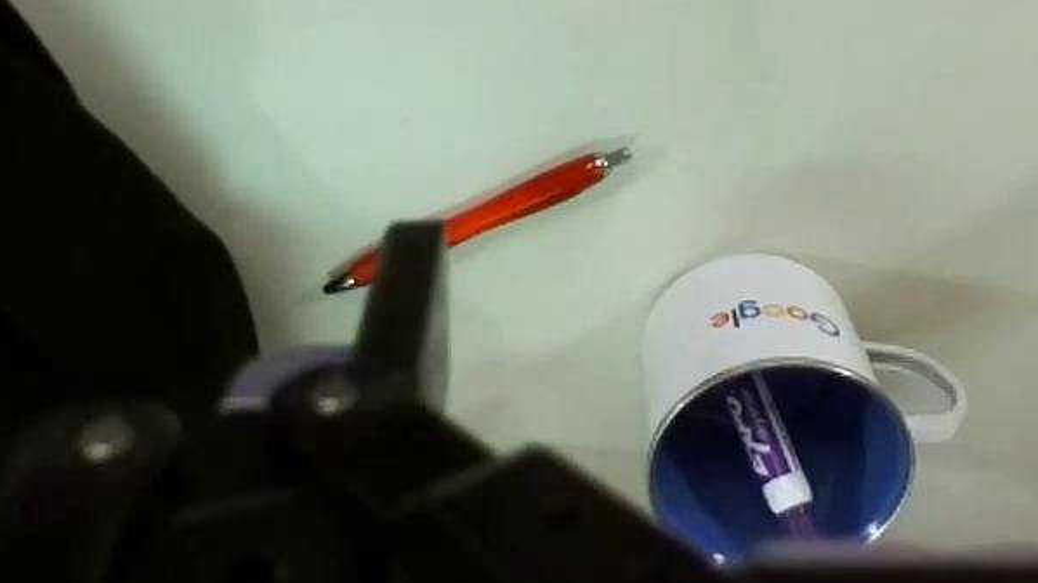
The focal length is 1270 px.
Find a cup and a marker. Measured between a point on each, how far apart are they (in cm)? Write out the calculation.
Cup: at (721, 346), depth ≈ 45.4 cm
Marker: at (773, 446), depth ≈ 49.3 cm
Gap in the image plane ≈ 5.2 cm
Depth gap = 49.3 − 45.4 = 3.9 cm
Total distance = √(gap in the image plane² + depth gap²) = √(5.2² + 3.9²) = 6.5 cm
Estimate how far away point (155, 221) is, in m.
0.48
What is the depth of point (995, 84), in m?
0.50
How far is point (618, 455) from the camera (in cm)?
56.4
